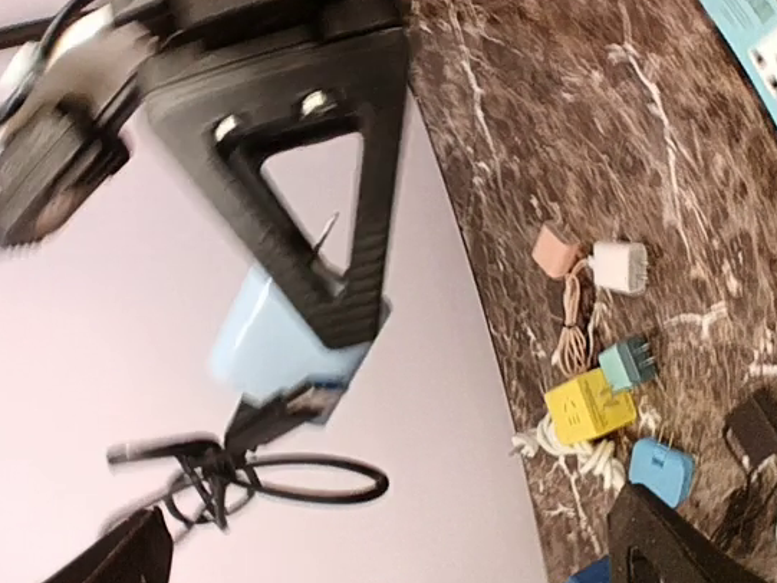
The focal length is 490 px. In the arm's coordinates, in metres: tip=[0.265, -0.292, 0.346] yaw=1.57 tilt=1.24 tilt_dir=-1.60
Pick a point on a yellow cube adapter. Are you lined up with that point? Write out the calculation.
Yellow cube adapter: pixel (585, 409)
Going straight down, the gripper lands: right of the image
Gap right in the image ~ -0.188 m
Gap up in the image ~ -0.184 m
Image right, in the arm's axes = (cos(yaw), sin(yaw)) = (cos(1.57), sin(1.57)) = (0.001, 1.000)
Image up, in the arm's axes = (-sin(yaw), cos(yaw)) = (-1.000, 0.001)
Move = gap right * image right + gap up * image up = -0.188 * (0.001, 1.000) + (-0.184) * (-1.000, 0.001) = (0.184, -0.188) m
Target = tip + move = (0.265, -0.292) + (0.184, -0.188) = (0.449, -0.480) m
Length of the move = sqrt(0.184**2 + (-0.188)**2) = 0.263 m
Lined up (within 0.02 m)? 0.263 >= 0.02, so no
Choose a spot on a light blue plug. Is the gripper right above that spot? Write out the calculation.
Light blue plug: pixel (658, 467)
Going straight down, the gripper lands: right of the image
Gap right in the image ~ -0.116 m
Gap up in the image ~ -0.219 m
Image right, in the arm's axes = (cos(yaw), sin(yaw)) = (cos(1.57), sin(1.57)) = (0.001, 1.000)
Image up, in the arm's axes = (-sin(yaw), cos(yaw)) = (-1.000, 0.001)
Move = gap right * image right + gap up * image up = -0.116 * (0.001, 1.000) + (-0.219) * (-1.000, 0.001) = (0.219, -0.116) m
Target = tip + move = (0.265, -0.292) + (0.219, -0.116) = (0.484, -0.408) m
Length of the move = sqrt(0.219**2 + (-0.116)**2) = 0.248 m
Lined up (within 0.02 m)? 0.248 >= 0.02, so no
